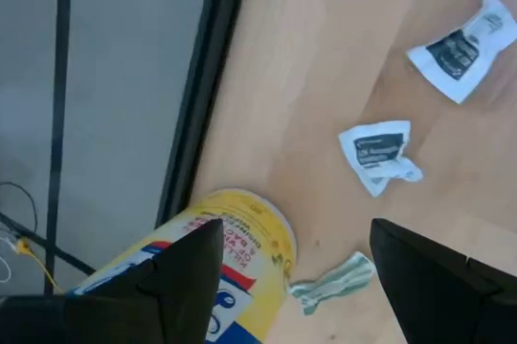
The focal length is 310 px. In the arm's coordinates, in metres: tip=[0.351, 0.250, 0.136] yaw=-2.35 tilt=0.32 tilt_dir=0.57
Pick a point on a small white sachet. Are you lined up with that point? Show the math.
Small white sachet: pixel (452, 61)
Spot straight below the gripper: (336, 153)
Error right in the picture: about 0.067 m
Error up in the picture: about 0.063 m
Picture right, in the arm's axes = (cos(yaw), sin(yaw)) = (cos(-2.35), sin(-2.35)) = (-0.703, -0.711)
Picture up, in the arm's axes = (-sin(yaw), cos(yaw)) = (0.711, -0.703)
Move = error right * picture right + error up * picture up = 0.067 * (-0.703, -0.711) + 0.063 * (0.711, -0.703) = (-0.002, -0.092) m
Goal = tip + move = (0.351, 0.250) + (-0.002, -0.092) = (0.349, 0.158) m
Length of the move = sqrt((-0.002)^2 + (-0.092)^2) = 0.092 m
Lined up (within 0.02 m)? 0.092 >= 0.02, so no
